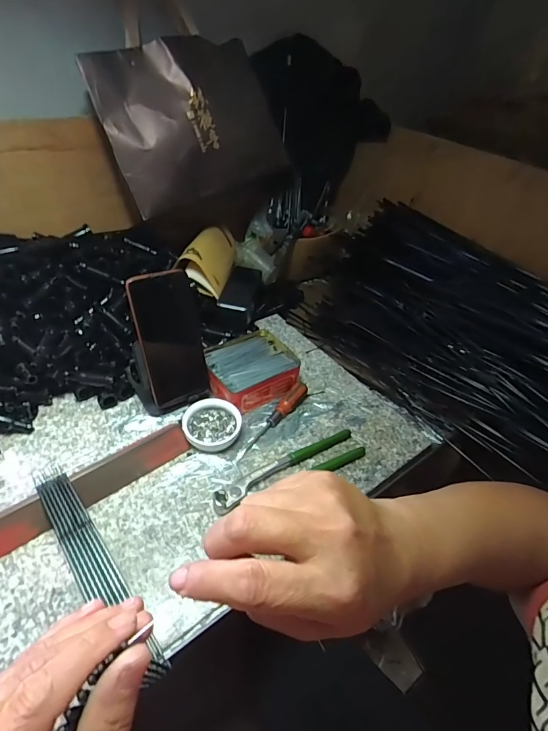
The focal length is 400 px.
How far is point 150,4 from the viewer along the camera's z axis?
2.059 ft

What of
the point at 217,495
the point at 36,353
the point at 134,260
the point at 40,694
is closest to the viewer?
the point at 40,694

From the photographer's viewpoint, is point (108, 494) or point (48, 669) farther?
point (108, 494)

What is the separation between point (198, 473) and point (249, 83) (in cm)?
65.5

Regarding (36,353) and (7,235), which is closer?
(36,353)

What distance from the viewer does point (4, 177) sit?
57.6 cm

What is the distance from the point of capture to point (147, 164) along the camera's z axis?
1.961 feet

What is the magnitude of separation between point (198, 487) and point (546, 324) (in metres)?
0.55

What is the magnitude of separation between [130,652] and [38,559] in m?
0.30

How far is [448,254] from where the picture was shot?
723mm

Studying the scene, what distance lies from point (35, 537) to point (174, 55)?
0.68 metres

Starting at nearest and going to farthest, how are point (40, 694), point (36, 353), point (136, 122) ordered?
point (40, 694) < point (36, 353) < point (136, 122)

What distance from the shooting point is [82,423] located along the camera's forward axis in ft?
1.70

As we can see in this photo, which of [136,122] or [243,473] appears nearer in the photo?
[243,473]

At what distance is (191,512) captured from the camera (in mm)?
441

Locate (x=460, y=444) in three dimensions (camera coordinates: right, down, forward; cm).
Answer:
(27.0, 11.5, 57.6)

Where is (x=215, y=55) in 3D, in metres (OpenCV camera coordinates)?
(-0.095, -0.508, 0.652)

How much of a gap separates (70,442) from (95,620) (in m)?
0.35

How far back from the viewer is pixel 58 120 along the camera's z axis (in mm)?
576

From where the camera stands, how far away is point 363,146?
0.88m

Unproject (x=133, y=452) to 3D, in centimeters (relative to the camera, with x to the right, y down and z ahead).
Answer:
(-16.6, 10.2, 46.9)

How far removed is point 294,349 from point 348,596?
0.52 m

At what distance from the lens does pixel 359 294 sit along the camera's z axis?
0.74 m
